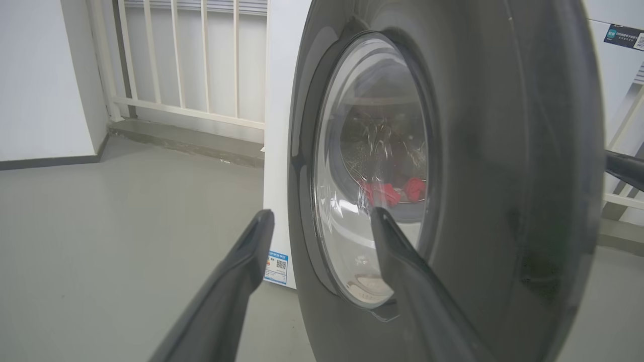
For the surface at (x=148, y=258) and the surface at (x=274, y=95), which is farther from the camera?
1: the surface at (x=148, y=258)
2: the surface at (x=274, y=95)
1: the surface at (x=148, y=258)
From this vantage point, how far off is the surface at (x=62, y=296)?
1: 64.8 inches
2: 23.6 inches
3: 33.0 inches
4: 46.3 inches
2: 23.6 inches
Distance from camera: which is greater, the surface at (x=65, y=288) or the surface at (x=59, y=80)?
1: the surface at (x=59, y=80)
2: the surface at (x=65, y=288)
1: the surface at (x=59, y=80)
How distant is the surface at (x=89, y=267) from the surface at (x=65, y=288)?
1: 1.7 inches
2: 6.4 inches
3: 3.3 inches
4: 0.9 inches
3: 3.3 inches
